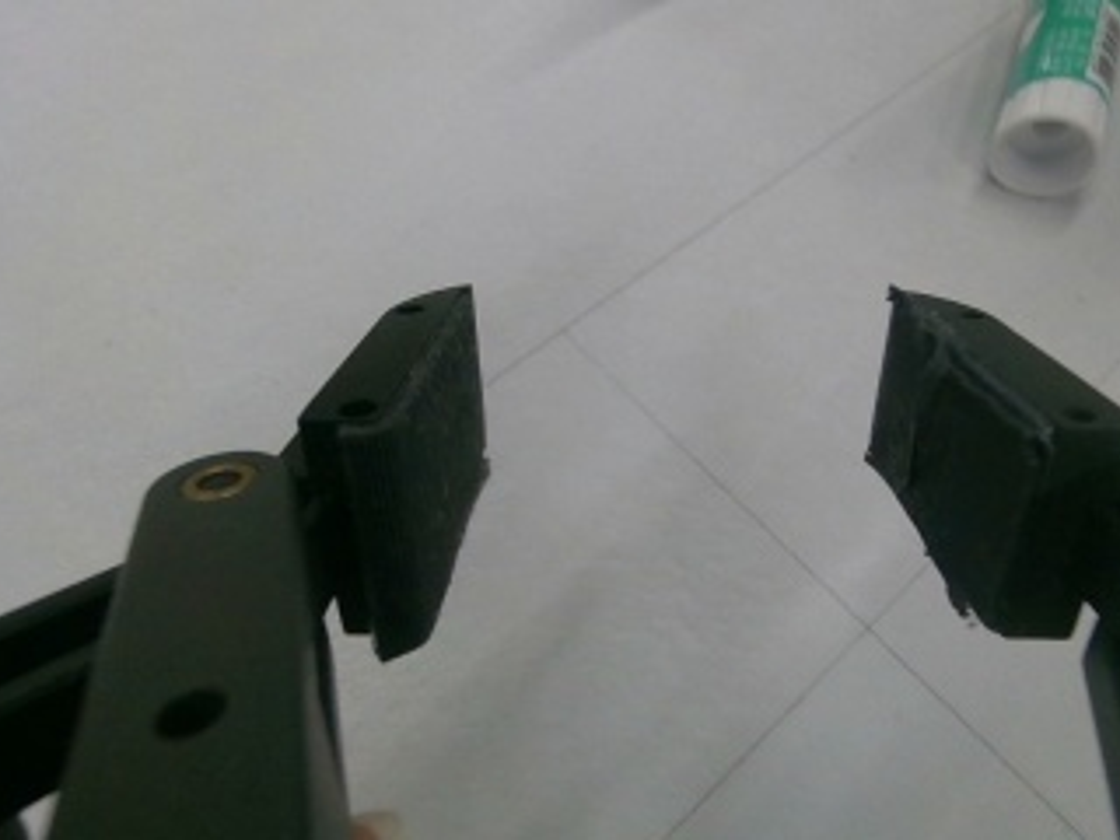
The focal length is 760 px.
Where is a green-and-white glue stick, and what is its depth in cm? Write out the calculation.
Pixel: (1055, 113)
Edges: (1010, 84), (1106, 103)
Size in the image = √((1106 − 1010)² + (103 − 84)²) = 98 px
True size ≈ 2.3 cm
Depth = focal length × true size ÷ size in the image = 760 × 2.3 ÷ 98 = 17.8 cm
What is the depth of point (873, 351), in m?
0.176
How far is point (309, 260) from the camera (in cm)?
18.9
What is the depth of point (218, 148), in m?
0.207
